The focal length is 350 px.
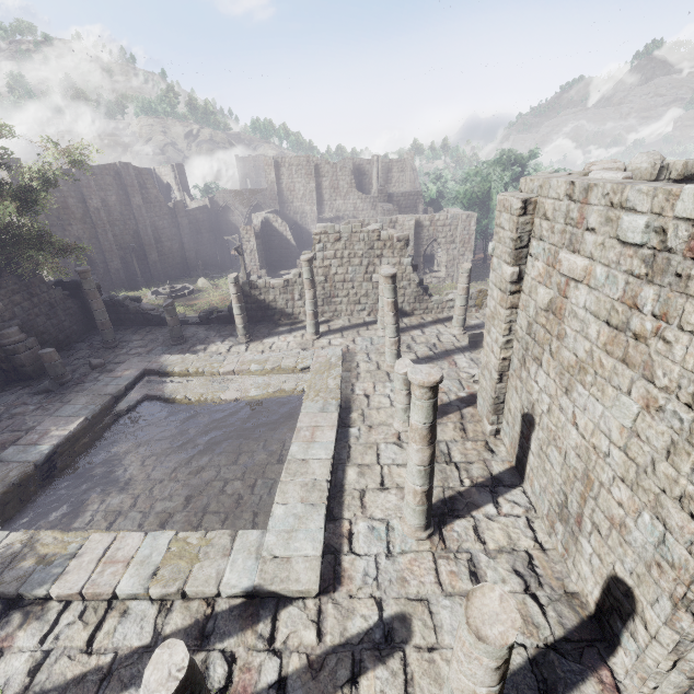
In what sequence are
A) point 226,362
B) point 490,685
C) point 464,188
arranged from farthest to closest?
1. point 464,188
2. point 226,362
3. point 490,685

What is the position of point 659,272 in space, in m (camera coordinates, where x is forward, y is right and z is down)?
(4.60, 4.11, -0.99)

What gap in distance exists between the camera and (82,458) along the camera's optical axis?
10.7 metres

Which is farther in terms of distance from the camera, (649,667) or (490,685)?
(649,667)

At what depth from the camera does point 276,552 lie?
708 cm

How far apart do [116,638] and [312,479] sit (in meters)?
4.48

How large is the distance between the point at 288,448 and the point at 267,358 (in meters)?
5.32

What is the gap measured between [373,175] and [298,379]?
47995 millimetres

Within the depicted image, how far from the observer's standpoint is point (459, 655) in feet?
11.6

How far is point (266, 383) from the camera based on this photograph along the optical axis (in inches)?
558

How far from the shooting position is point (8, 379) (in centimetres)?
1489

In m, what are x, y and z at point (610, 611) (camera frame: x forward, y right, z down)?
(5.70, 4.31, 4.32)

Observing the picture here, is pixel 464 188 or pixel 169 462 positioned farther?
pixel 464 188

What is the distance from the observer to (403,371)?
32.3ft

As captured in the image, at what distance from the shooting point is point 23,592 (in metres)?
6.61

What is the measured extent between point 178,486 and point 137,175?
39.7 meters

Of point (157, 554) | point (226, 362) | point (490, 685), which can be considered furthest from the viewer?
point (226, 362)

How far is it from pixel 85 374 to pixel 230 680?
1415 cm

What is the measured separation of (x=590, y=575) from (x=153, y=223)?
46306mm

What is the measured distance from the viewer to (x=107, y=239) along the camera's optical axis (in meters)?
35.7

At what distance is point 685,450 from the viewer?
4.30m

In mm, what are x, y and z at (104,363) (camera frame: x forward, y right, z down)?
(15909, -10987, 762)
